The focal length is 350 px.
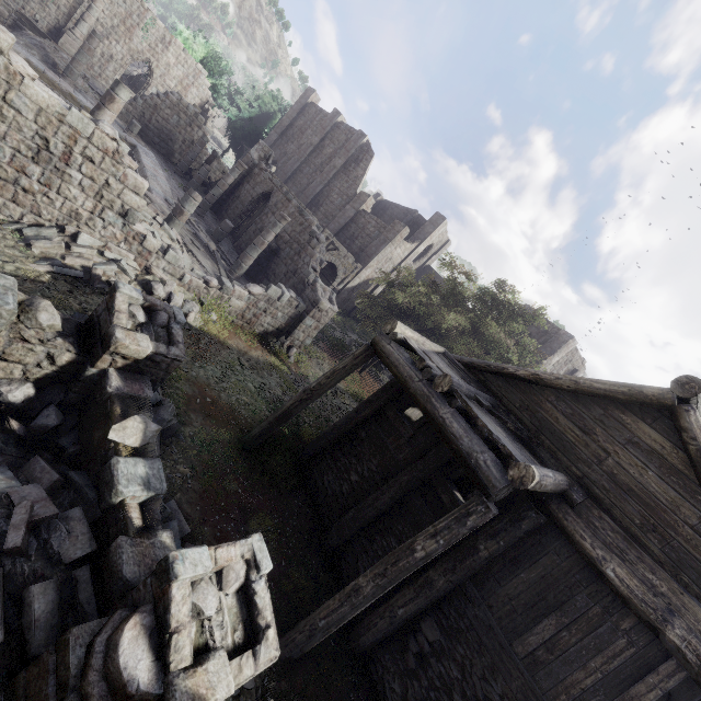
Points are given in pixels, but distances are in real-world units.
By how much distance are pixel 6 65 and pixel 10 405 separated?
7562mm

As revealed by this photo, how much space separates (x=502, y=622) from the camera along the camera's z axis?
660 cm

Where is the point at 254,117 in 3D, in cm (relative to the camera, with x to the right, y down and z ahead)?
(-1293, -3140, 4728)

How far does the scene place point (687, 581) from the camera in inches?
223

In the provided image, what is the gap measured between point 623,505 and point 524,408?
2.55 meters

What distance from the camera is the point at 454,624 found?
22.9 feet

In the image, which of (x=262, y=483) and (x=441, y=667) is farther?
(x=262, y=483)

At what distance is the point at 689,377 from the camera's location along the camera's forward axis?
6.36 metres

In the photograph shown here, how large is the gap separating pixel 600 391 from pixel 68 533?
31.1 feet

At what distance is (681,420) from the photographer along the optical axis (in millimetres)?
6312

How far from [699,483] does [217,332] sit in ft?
43.4

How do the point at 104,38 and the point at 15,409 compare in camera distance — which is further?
the point at 104,38

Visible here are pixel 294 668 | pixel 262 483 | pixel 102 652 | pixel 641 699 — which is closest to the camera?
pixel 102 652

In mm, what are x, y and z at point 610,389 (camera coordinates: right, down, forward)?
(5329, 796, 7180)

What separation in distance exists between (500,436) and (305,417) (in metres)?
8.09

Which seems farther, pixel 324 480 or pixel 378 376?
pixel 378 376

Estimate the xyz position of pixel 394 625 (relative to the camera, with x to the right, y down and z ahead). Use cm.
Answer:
(93, 575, 731)

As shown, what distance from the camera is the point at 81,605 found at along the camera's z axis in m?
4.27

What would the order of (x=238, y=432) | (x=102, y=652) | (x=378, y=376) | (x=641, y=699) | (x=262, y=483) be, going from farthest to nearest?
(x=378, y=376), (x=238, y=432), (x=262, y=483), (x=641, y=699), (x=102, y=652)

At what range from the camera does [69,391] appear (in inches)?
240

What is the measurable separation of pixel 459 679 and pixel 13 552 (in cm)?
748

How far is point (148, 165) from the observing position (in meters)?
18.5

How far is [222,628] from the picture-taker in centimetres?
395
